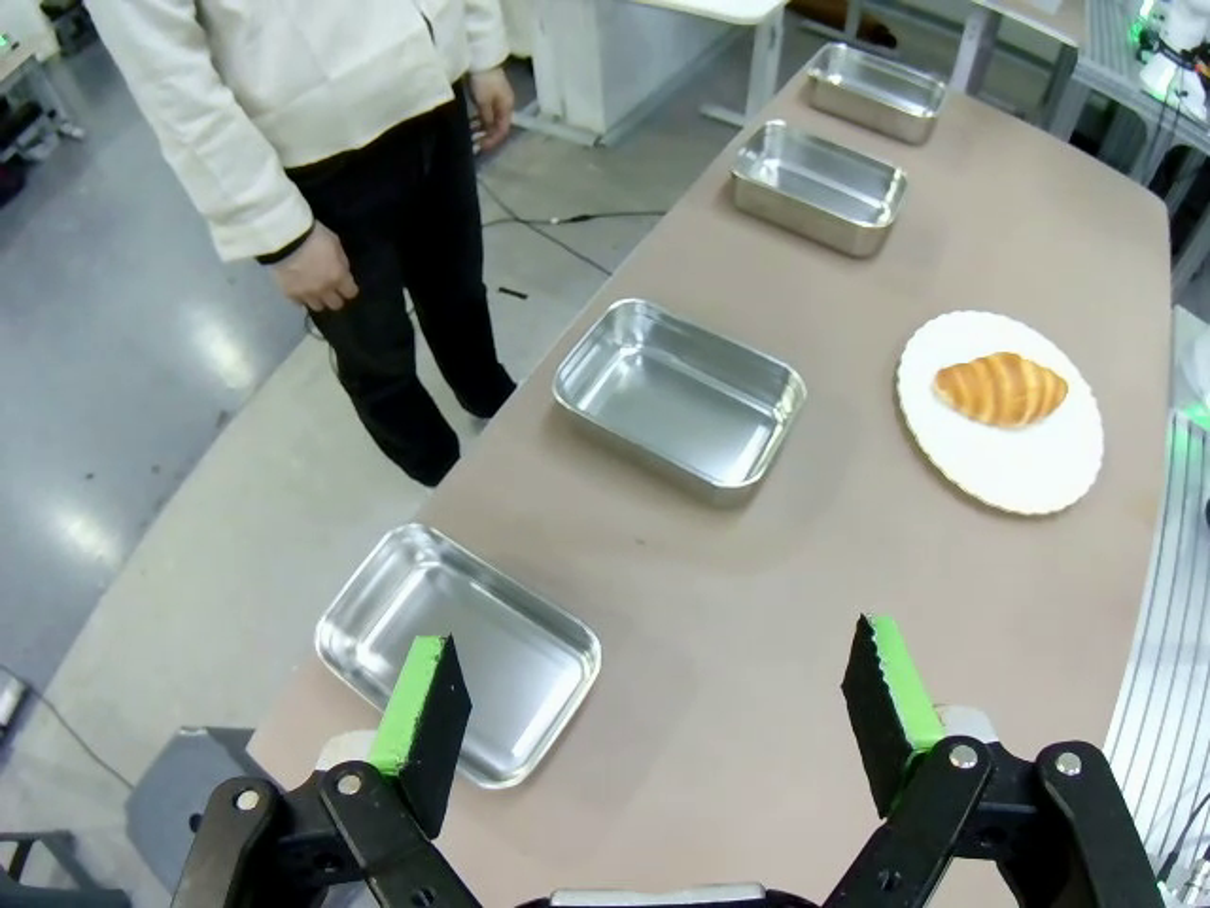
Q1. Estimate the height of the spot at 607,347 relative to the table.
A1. 3.3 cm

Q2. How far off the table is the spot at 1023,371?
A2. 4.9 cm

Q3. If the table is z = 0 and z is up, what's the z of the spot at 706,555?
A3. 0.0 cm

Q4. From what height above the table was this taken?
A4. 49.9 cm

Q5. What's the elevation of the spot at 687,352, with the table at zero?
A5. 2.5 cm

